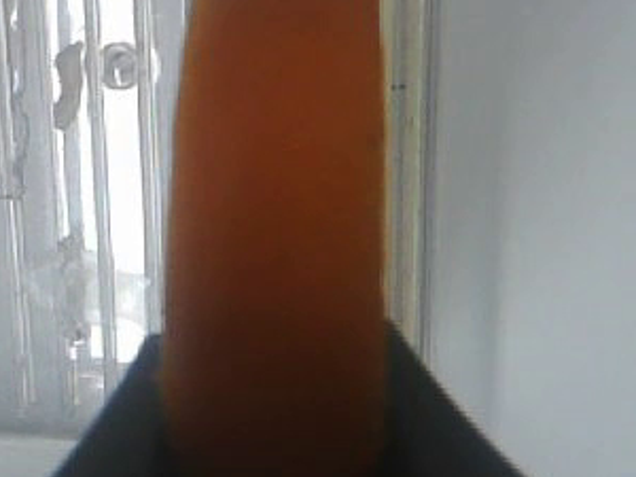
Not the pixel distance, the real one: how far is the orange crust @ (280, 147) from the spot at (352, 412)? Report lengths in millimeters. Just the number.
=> 21
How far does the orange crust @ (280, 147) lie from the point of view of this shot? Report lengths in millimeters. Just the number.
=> 83
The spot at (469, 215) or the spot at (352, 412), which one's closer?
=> spot at (352, 412)
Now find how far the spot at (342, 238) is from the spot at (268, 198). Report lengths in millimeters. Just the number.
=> 7
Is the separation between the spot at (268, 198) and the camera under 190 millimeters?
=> yes
